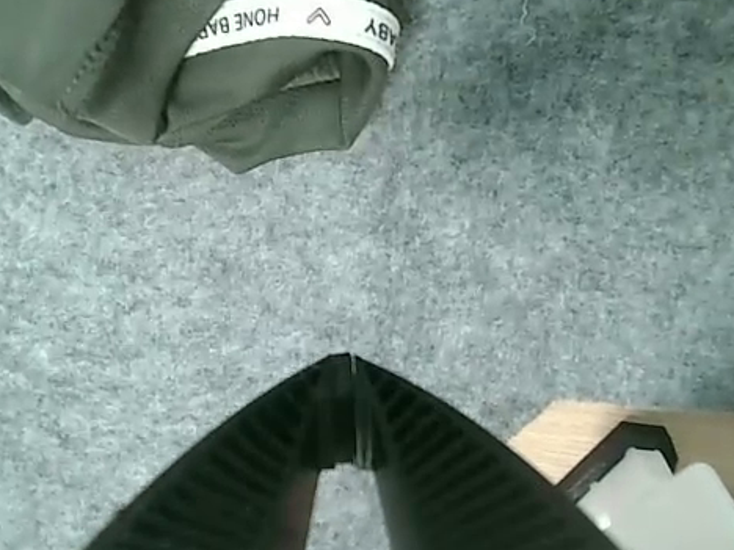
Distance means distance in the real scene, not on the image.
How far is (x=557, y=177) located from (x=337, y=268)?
2.53 inches

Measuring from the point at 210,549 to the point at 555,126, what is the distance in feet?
0.44

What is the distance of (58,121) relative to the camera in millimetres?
165

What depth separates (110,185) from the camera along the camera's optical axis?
19.5 centimetres

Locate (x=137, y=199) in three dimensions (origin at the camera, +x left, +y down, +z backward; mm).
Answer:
(63, -21, -196)

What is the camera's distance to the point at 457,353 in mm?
203

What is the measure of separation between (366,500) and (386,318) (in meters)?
0.06

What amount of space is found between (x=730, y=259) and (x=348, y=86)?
11.0 centimetres

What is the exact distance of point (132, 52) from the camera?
0.16 m

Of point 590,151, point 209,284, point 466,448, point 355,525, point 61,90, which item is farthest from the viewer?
point 355,525

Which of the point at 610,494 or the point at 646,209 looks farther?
the point at 610,494

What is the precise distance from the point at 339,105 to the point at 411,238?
4.3 cm

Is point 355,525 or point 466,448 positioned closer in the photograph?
point 466,448

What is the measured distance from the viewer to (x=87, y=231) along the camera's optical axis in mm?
200

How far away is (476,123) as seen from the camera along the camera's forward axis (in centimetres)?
18.0

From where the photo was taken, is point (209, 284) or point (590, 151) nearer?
point (590, 151)

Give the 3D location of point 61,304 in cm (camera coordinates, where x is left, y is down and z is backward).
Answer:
(8.8, 0.9, -21.0)

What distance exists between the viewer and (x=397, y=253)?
0.20 meters

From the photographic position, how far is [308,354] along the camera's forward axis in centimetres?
20.9

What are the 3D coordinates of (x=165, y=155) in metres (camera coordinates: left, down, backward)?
(0.054, -0.032, -0.190)

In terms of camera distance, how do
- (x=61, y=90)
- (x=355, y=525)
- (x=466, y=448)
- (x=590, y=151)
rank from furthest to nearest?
(x=355, y=525)
(x=590, y=151)
(x=61, y=90)
(x=466, y=448)

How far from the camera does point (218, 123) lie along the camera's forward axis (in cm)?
17.7
